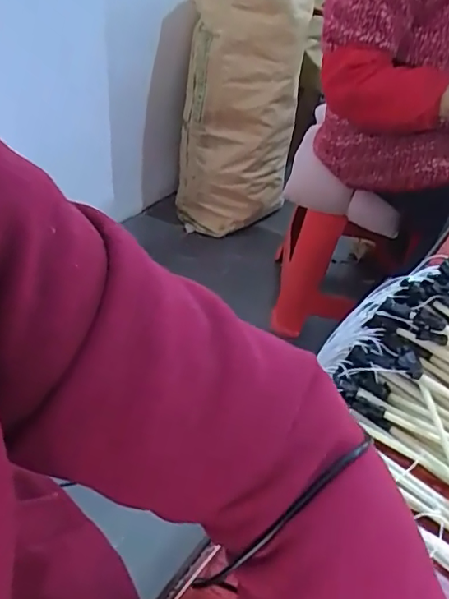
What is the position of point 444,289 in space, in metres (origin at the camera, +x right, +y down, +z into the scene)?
(0.188, -0.009, 0.462)

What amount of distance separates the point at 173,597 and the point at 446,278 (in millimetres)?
328

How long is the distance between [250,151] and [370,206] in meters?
0.565

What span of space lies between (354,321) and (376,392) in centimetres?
7.1

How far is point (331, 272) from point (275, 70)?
0.643 m

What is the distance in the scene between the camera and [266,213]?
171.0 cm

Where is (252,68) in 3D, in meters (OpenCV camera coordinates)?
(0.075, -0.629, 1.454)

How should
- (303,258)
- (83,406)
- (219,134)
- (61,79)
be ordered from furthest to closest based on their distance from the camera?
(219,134) → (303,258) → (61,79) → (83,406)

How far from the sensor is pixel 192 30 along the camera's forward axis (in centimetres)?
139.9

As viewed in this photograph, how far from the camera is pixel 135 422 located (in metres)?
0.203

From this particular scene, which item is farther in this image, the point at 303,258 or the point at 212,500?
the point at 303,258

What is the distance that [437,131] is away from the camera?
0.943m

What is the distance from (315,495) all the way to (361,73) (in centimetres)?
85.4

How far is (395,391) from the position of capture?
0.470 m

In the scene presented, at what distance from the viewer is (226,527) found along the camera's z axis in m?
0.250

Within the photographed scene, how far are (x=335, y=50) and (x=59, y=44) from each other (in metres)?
0.614

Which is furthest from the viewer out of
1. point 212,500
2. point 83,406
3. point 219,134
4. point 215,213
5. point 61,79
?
point 215,213

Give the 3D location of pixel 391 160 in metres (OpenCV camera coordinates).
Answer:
(0.304, -0.252, 0.974)

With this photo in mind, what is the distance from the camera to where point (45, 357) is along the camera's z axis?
188 millimetres

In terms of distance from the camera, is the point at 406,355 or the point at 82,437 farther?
the point at 406,355

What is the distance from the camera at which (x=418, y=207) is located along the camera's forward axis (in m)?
1.023

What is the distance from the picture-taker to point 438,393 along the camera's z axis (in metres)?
0.464

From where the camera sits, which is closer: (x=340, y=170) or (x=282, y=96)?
(x=340, y=170)
